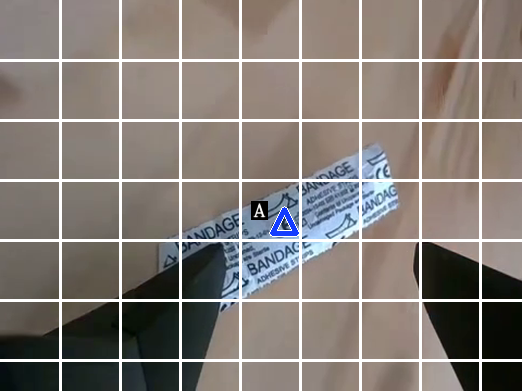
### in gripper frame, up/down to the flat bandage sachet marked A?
0.7 centimeters up

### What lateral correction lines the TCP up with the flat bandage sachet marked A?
1.3 centimeters left

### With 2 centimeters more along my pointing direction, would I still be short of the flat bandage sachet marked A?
no

